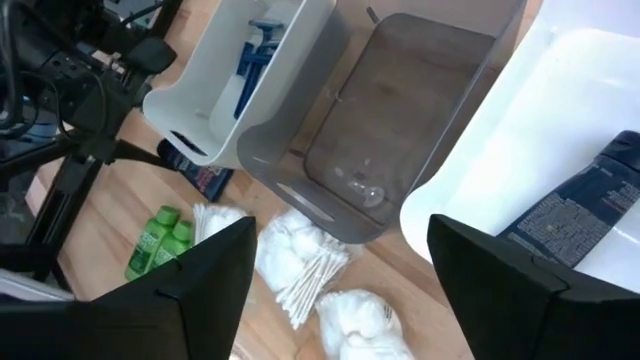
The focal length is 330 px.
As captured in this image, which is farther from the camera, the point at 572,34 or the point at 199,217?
the point at 199,217

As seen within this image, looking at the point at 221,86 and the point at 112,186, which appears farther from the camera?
the point at 112,186

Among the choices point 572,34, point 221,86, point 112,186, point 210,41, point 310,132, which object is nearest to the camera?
point 572,34

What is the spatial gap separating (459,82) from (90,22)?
0.452 meters

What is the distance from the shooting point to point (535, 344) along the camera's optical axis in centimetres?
6.3

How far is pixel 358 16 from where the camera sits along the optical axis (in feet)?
0.964

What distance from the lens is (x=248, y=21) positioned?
364 mm

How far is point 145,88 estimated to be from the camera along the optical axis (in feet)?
1.160

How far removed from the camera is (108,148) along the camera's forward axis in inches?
13.21

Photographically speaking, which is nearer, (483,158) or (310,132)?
(483,158)

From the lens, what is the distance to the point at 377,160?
0.923 feet

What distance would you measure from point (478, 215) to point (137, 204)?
1.371 feet

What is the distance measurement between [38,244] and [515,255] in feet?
2.144

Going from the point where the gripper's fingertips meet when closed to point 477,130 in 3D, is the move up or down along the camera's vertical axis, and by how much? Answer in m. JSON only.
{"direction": "up", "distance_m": 0.052}

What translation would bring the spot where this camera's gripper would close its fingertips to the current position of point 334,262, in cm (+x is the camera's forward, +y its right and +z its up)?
(16.0, 0.2, -5.0)

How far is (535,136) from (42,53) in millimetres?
418

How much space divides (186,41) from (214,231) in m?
0.284

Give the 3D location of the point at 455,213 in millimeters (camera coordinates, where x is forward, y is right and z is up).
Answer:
(241, 101, -25)

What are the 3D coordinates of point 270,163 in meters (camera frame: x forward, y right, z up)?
(0.282, -0.042, 0.014)

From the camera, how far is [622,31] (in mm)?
209

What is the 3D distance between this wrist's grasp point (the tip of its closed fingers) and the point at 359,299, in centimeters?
15.4

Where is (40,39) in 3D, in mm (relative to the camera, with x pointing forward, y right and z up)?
(295, -255, 128)

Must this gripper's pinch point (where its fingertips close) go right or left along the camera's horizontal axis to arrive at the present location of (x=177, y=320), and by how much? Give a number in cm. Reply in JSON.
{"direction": "left", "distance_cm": 3.6}

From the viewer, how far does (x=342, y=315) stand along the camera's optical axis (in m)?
0.245

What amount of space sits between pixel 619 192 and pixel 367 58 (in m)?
0.211

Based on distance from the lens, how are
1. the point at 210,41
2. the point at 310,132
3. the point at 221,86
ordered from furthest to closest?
the point at 221,86, the point at 210,41, the point at 310,132

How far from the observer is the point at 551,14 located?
0.202 m
